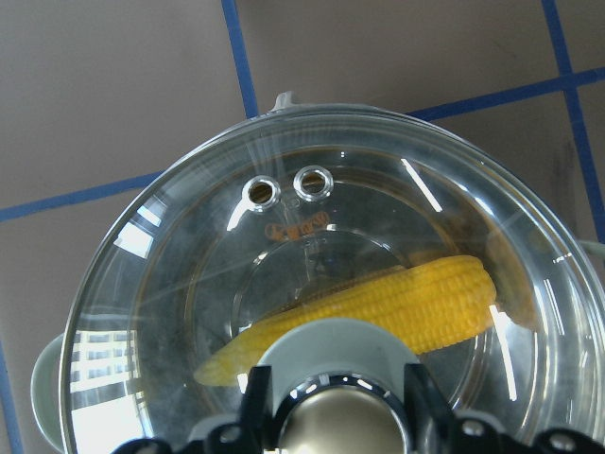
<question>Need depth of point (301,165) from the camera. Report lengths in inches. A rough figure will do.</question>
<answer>9 inches.</answer>
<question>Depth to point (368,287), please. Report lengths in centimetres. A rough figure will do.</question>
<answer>25 centimetres.</answer>
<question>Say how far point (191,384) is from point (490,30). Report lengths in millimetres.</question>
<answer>325 millimetres.</answer>
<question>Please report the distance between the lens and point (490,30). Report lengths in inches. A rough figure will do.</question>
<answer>13 inches.</answer>
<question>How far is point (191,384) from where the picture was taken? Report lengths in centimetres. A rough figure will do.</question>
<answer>25 centimetres.</answer>
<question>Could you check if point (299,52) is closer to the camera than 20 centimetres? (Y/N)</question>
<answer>N.</answer>
